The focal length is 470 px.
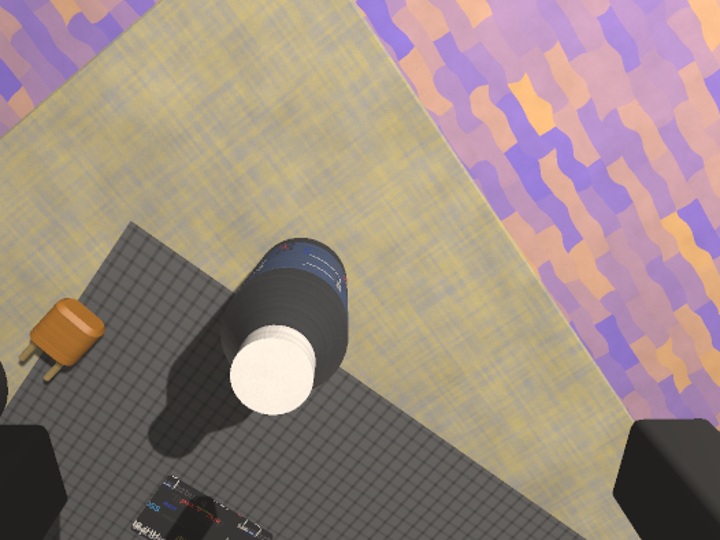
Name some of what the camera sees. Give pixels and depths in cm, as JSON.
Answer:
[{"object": "card", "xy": [201, 531], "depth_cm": 33.0}, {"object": "bottle", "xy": [286, 326], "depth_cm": 18.0}, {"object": "plug", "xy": [65, 334], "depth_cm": 27.2}]

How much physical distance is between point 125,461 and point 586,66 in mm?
957

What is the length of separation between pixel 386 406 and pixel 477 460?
0.07 metres

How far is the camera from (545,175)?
928 mm

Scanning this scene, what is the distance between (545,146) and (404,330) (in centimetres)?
75.1

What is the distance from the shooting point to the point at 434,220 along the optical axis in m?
0.28

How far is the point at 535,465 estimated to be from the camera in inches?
12.88

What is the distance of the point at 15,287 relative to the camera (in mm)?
283

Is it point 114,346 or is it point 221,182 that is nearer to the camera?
point 221,182

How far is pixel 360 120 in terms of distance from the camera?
26.6cm

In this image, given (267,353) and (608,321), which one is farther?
(608,321)

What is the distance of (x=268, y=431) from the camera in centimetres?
31.3

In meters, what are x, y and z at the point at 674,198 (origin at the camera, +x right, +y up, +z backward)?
(0.623, 0.143, -0.949)

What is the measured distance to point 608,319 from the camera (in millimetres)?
1009

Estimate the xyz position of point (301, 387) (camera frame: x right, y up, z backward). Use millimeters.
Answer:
(-21, -42, -170)

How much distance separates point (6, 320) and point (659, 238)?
1075 mm

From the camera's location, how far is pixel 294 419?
12.26 inches

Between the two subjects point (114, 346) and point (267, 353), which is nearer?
point (267, 353)
